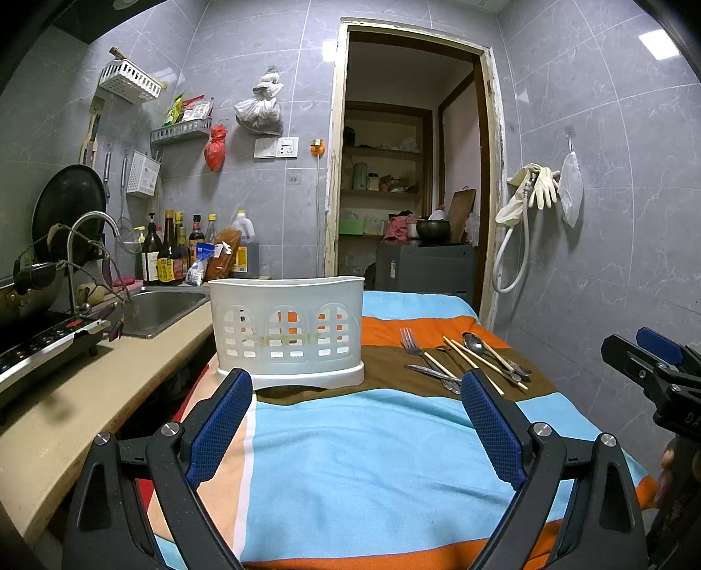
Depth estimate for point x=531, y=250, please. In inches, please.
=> 38.2 in
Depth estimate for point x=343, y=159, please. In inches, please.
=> 86.8 in
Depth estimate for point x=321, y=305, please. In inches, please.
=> 11.7 in
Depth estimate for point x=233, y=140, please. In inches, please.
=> 36.1 in
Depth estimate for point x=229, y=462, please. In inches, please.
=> 6.9 in
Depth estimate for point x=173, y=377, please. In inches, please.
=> 13.3 in
